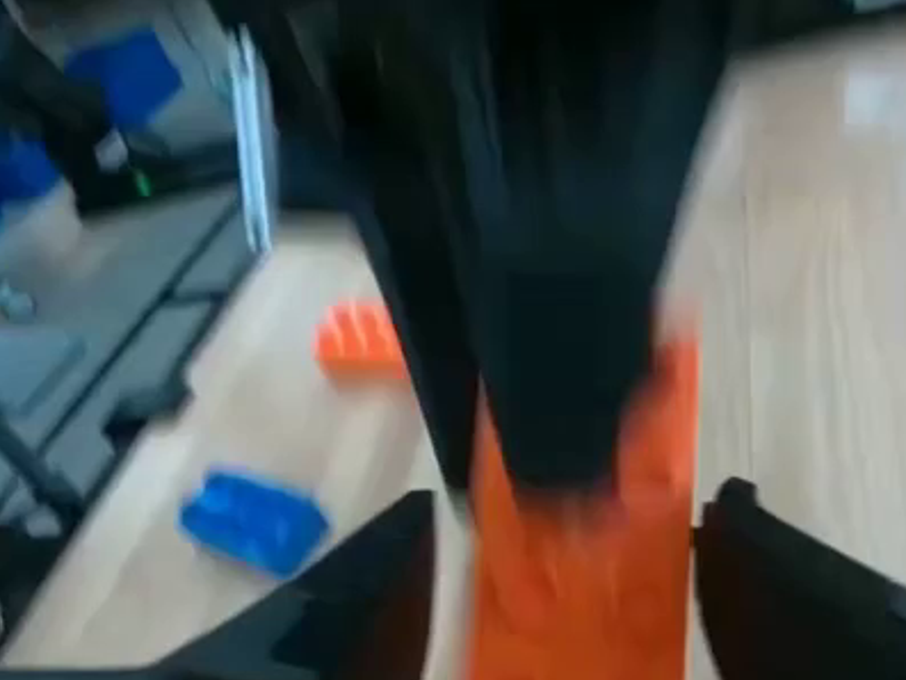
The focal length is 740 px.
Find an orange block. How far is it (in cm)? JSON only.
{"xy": [583, 560], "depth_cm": 10.2}
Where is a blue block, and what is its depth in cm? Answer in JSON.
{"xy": [252, 521], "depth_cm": 29.7}
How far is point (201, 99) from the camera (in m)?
3.483
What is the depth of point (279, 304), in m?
0.456
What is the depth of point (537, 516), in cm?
10.4
